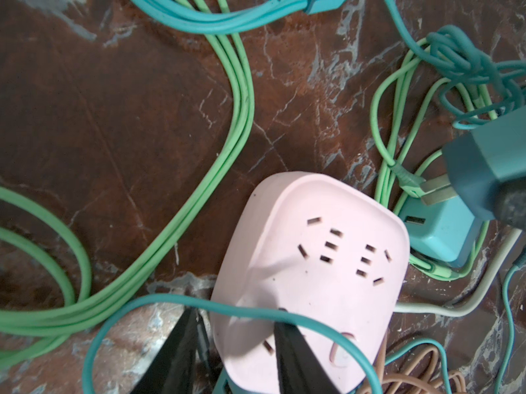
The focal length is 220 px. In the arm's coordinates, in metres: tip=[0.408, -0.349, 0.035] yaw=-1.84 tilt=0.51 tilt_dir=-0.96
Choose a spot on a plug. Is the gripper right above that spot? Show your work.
Plug: at (442, 226)
Going straight down, the gripper lands at: (233, 323)
Offset right in the picture: about 0.141 m
Offset up in the picture: about 0.029 m
Picture right, in the arm's axes = (cos(yaw), sin(yaw)) = (cos(-1.84), sin(-1.84)) = (-0.266, -0.964)
Picture up, in the arm's axes = (-sin(yaw), cos(yaw)) = (0.964, -0.266)
Move = offset right * picture right + offset up * picture up = 0.141 * (-0.266, -0.964) + 0.029 * (0.964, -0.266) = (-0.010, -0.144) m
Goal = tip + move = (0.408, -0.349) + (-0.010, -0.144) = (0.398, -0.493) m
Length of the move = sqrt((-0.010)^2 + (-0.144)^2) = 0.144 m
Lined up (within 0.02 m)? 0.144 >= 0.02, so no
